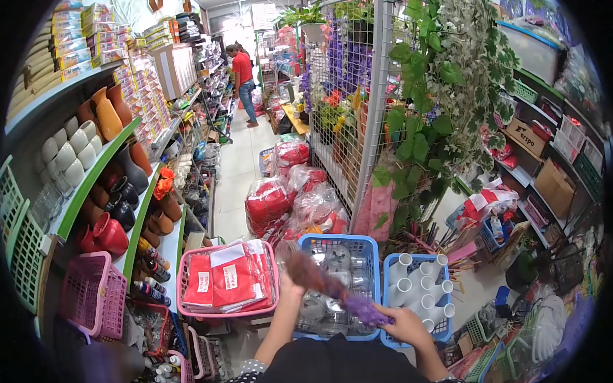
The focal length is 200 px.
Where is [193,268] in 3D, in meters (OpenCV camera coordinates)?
(-0.513, 0.351, 0.769)

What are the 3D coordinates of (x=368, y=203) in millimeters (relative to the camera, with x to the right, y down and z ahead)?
(287, 55, 905)

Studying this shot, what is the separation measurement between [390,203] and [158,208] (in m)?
1.332

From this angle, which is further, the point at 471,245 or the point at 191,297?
the point at 471,245

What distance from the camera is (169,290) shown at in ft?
2.742

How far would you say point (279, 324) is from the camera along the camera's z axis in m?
0.384

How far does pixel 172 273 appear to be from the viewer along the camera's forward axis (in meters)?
0.919

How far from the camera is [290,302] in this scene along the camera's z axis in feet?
1.384

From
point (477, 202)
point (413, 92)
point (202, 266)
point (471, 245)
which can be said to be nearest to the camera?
point (413, 92)

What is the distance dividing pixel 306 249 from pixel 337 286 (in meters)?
0.363

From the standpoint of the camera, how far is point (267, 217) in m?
1.445

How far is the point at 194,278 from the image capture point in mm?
735

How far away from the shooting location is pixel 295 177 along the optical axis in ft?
4.400

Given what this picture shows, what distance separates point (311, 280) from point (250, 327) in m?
1.122

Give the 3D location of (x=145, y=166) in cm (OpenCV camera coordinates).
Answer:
(-95.9, -14.5, 91.2)

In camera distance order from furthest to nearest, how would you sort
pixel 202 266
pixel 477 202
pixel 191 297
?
pixel 477 202, pixel 202 266, pixel 191 297

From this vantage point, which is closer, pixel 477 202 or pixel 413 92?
pixel 413 92

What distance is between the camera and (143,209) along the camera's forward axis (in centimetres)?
76.5

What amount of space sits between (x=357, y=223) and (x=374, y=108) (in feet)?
1.985

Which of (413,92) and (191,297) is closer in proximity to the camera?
(413,92)

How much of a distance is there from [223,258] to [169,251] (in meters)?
0.593

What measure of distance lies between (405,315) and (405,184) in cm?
59.3

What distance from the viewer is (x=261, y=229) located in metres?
1.511
